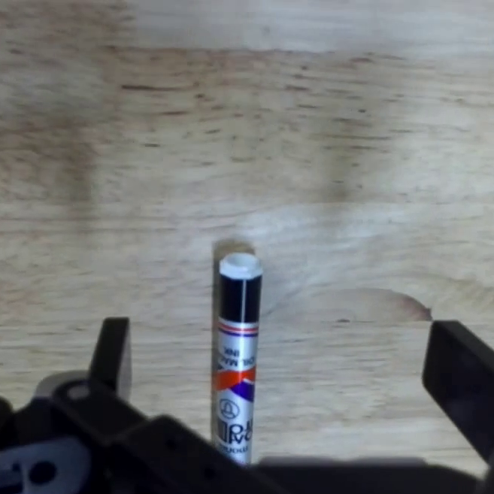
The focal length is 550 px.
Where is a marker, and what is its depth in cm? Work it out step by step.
Pixel: (239, 353)
Endpoints: (216, 357), (256, 359)
Size in pixels = √((256 − 216)² + (359 − 357)²) = 40 px
True size ≈ 1.5 cm
Depth = focal length × true size ÷ size in pixels = 550 × 1.5 ÷ 40 = 20.6 cm
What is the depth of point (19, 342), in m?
0.221
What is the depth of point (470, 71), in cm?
18.7
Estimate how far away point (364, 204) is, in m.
0.205
